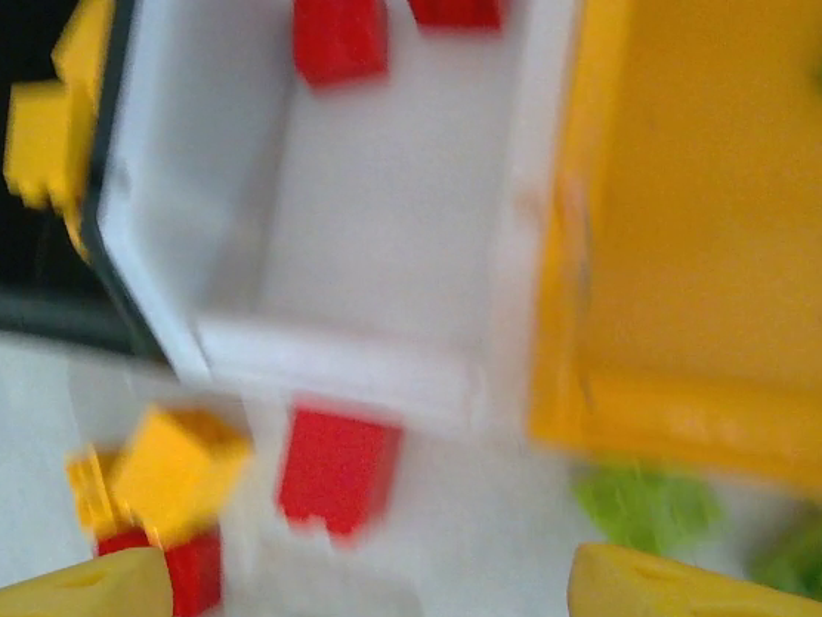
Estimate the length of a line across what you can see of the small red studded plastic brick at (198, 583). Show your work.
Actual span ≈ 2.9 cm
Opposite edges: (192, 539), (202, 612)
Span in pixels = √((202 - 192)² + (612 - 539)²) = 74 px
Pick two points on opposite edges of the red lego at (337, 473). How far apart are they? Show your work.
Actual span ≈ 3.7 cm
Opposite edges: (327, 529), (349, 418)
Span in pixels = √((349 - 327)² + (529 - 418)²) = 113 px
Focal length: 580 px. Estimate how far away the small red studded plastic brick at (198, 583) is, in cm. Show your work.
Depth = focal length · actual span / span in pixels = 580 · 2.9 / 74 = 22.7 cm
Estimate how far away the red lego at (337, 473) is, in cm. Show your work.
Depth = focal length · actual span / span in pixels = 580 · 3.7 / 113 = 19.0 cm
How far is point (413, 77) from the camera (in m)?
0.22
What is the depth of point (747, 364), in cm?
17.5
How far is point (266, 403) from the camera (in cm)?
23.3
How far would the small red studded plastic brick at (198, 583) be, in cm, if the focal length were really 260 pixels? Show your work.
Depth = focal length · actual span / span in pixels = 260 · 2.9 / 74 = 10.2 cm
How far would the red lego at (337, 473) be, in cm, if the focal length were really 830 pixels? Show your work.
Depth = focal length · actual span / span in pixels = 830 · 3.7 / 113 = 27.2 cm
